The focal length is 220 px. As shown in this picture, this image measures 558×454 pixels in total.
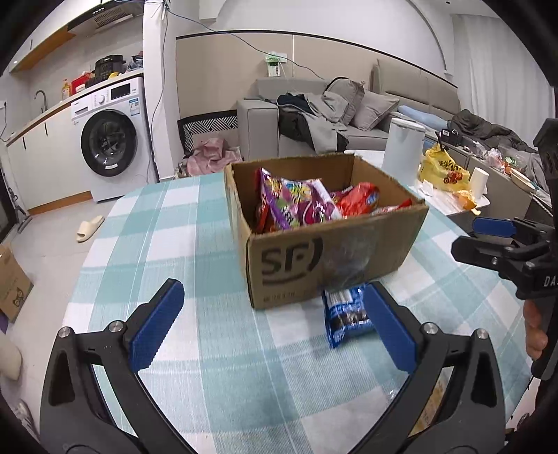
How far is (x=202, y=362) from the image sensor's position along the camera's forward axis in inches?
7.75

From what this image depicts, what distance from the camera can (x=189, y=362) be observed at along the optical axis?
0.195 meters

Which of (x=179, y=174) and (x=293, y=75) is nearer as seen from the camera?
(x=179, y=174)

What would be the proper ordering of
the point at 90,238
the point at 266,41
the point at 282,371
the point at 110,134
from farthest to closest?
the point at 266,41, the point at 110,134, the point at 90,238, the point at 282,371

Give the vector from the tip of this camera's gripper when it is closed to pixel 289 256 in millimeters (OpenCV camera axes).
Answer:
(16, 2, 79)

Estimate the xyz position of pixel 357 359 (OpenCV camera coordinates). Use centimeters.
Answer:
(9.9, 16.4, 19.7)

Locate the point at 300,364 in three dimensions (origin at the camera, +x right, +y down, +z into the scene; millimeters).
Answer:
(30, 163, 200)

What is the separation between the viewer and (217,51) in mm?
1776

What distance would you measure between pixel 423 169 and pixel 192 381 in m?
1.159

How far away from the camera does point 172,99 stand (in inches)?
64.33

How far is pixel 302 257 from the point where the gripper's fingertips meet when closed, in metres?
0.091

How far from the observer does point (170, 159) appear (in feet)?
5.155

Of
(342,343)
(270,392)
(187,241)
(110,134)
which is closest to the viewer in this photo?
(270,392)

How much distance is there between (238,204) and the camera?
0.766ft

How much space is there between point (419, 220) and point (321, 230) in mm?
159

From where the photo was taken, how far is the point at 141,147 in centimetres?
140.1

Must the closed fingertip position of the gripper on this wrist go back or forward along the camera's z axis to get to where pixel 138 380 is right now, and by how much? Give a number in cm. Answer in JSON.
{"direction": "back", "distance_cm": 8.9}

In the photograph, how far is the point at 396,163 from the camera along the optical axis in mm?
771

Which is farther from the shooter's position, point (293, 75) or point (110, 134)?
point (293, 75)

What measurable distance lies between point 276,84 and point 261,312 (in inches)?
91.94

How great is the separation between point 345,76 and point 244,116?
1.811 m

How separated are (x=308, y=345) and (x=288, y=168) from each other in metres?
0.269

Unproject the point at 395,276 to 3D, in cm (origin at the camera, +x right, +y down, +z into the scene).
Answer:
(19.7, 9.1, 29.7)

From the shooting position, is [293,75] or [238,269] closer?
[238,269]

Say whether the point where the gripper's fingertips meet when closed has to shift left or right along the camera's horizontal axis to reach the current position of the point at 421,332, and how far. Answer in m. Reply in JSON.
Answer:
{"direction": "right", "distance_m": 0.057}

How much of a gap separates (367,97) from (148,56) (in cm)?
212.4

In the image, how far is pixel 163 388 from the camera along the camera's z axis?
6.34 inches
